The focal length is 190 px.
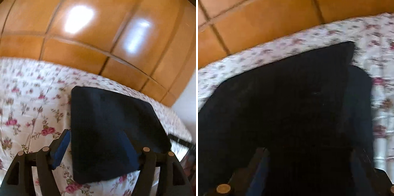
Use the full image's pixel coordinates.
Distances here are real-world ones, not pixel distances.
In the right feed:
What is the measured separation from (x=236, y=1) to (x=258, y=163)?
0.602 m

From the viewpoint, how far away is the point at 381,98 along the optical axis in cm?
22.5

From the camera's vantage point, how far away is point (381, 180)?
75mm

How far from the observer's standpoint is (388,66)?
265mm

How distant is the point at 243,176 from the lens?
0.270ft

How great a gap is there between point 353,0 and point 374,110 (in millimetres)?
382

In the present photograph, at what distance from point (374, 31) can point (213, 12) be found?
1.780ft

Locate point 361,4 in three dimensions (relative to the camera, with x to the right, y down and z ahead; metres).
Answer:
(0.177, -0.261, 0.465)

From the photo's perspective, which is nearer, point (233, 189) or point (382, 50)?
point (233, 189)

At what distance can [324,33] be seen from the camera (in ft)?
1.497

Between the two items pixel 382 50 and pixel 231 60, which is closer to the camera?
pixel 382 50

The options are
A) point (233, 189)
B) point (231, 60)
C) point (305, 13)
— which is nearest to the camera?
point (233, 189)

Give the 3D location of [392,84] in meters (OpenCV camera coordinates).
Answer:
(0.129, -0.018, 0.234)

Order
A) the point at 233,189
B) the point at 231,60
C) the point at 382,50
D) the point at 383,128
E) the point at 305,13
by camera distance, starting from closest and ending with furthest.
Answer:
1. the point at 233,189
2. the point at 383,128
3. the point at 382,50
4. the point at 305,13
5. the point at 231,60

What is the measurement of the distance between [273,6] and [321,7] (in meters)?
0.146

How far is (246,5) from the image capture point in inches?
21.81

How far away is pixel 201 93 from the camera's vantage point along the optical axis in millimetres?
517

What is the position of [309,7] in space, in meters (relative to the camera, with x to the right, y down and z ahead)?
(0.037, -0.262, 0.513)

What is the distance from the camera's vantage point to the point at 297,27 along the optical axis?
22.30 inches

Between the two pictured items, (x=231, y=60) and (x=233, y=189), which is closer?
(x=233, y=189)

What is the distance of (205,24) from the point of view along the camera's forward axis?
0.635m

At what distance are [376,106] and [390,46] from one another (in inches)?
5.92

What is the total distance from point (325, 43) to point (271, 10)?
0.828ft
